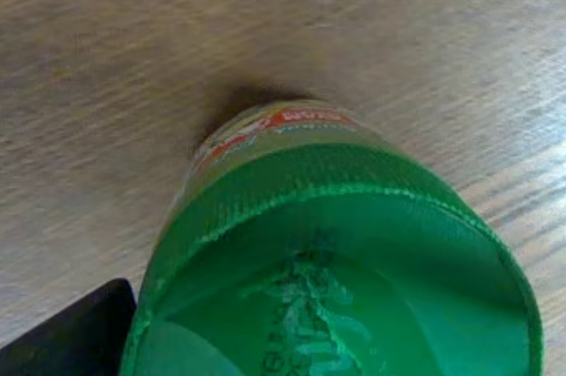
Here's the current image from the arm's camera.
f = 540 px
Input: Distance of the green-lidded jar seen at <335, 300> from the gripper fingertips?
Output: 1.2cm
